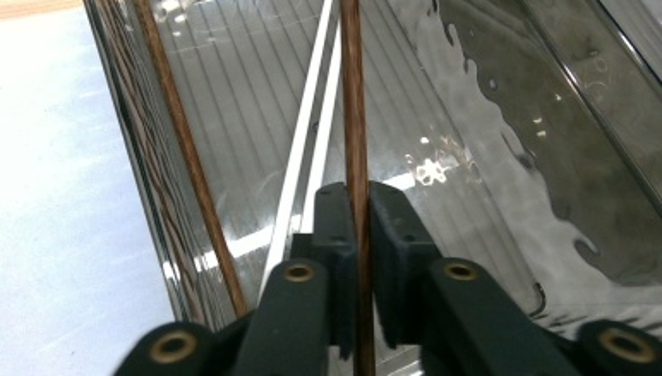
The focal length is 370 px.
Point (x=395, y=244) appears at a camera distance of 0.079 m.
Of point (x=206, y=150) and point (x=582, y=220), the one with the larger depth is point (x=206, y=150).
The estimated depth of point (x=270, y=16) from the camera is 0.217 m.
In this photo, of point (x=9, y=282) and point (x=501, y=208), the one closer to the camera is point (x=9, y=282).
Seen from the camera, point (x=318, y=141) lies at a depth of 0.193 m.
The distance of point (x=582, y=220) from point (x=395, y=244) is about 0.118 m.
